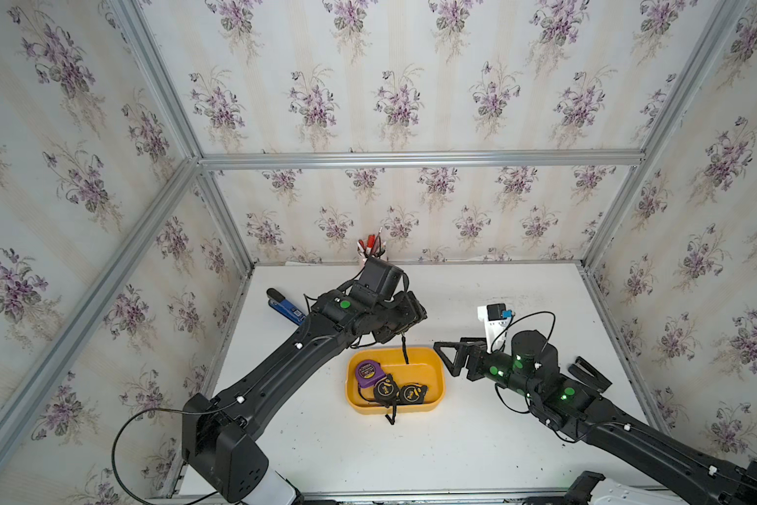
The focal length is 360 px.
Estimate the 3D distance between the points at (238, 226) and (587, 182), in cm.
107.6
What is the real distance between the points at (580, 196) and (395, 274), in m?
0.778
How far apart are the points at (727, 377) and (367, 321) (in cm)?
77.9
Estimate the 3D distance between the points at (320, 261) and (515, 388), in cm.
85.5
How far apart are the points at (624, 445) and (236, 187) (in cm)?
110.0
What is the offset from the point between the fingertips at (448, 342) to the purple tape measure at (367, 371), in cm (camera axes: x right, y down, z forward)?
-19.0, 9.9, 18.4
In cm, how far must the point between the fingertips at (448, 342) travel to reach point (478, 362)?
10.8
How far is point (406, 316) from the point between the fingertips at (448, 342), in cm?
12.1
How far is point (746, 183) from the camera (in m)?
0.722
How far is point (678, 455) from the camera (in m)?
0.460
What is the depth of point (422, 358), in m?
1.000
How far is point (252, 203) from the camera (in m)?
1.076
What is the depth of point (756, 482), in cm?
41.3
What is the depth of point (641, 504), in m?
0.558
